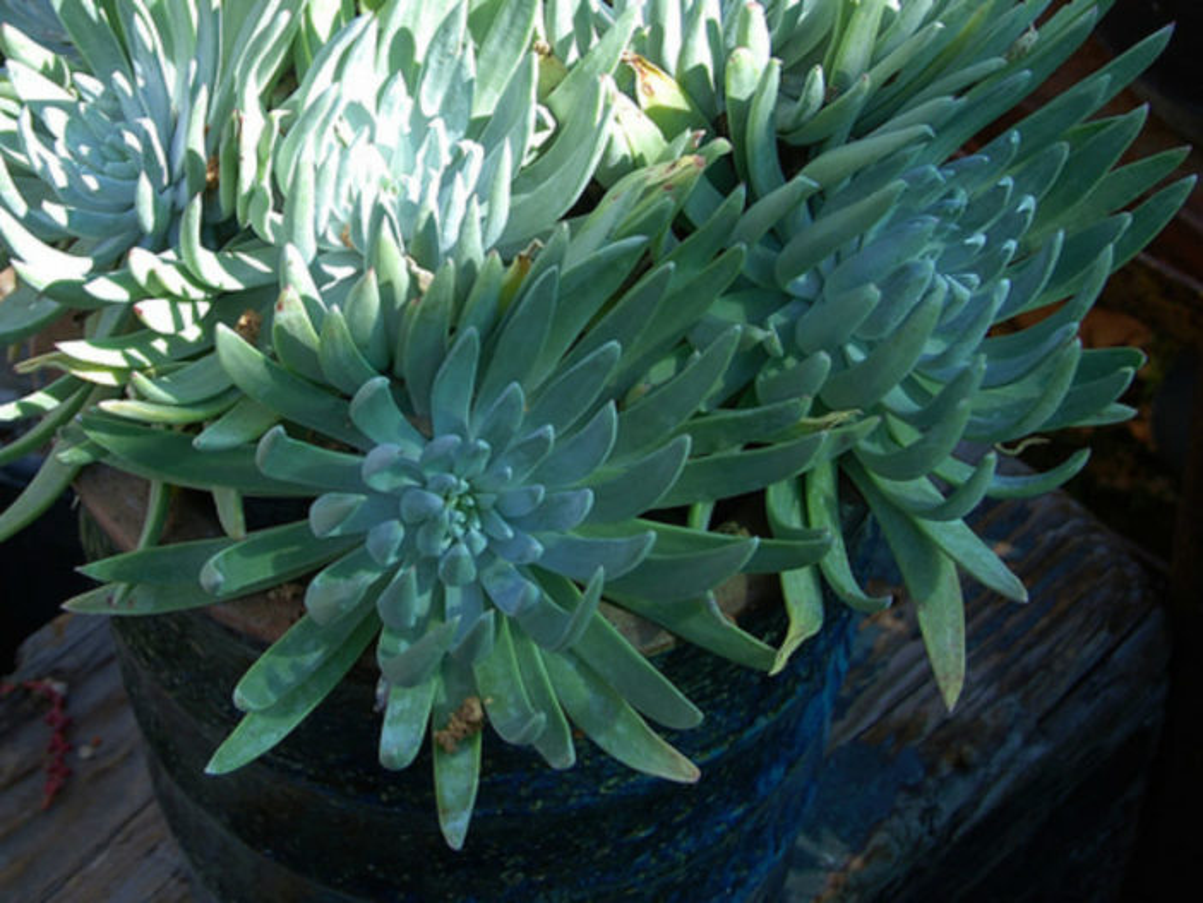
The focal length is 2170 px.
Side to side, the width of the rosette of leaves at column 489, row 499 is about 0.24 meters.
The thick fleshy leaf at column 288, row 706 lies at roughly 0.65 meters from the camera.
